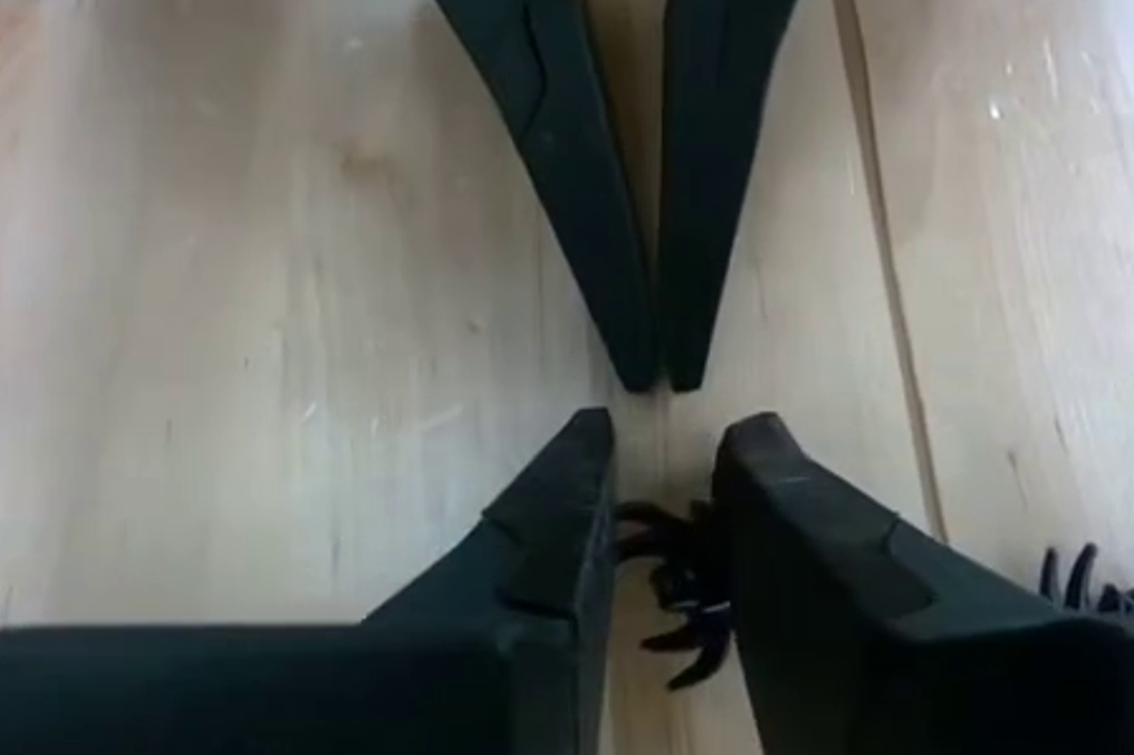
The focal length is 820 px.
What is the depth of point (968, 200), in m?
0.11
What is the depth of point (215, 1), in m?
0.13
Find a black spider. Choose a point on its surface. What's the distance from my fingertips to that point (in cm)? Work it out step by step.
Where the fingertips would meet: at (681, 460), depth ≈ 10.9 cm
Black spider: at (673, 539), depth ≈ 10.3 cm
Forward = object depth - fingertip depth = 10.3 - 10.9 = -0.6 cm
Right of the fingertips ≈ -0.2 cm
Down from the fingertips ≈ 0.9 cm
Total distance = √(forward² + right² + down²) = √((-0.6)² + (-0.2)² + 0.9²) = 1.1 cm
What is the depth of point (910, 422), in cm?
10.5
